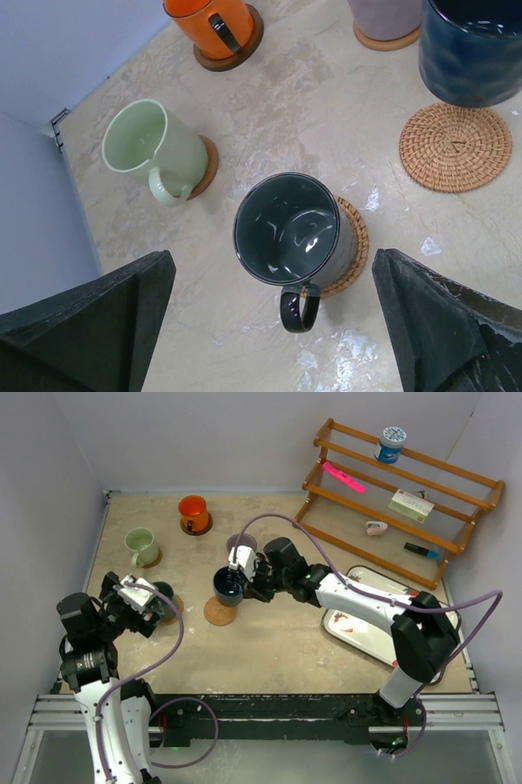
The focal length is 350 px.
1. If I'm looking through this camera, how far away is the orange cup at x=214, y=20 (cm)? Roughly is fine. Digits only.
41
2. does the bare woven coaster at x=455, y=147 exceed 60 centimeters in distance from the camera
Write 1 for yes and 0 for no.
0
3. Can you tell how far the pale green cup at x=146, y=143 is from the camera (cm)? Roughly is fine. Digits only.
43
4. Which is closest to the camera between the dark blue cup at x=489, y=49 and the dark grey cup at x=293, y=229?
dark blue cup
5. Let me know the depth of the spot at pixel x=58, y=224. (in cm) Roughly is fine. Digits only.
52
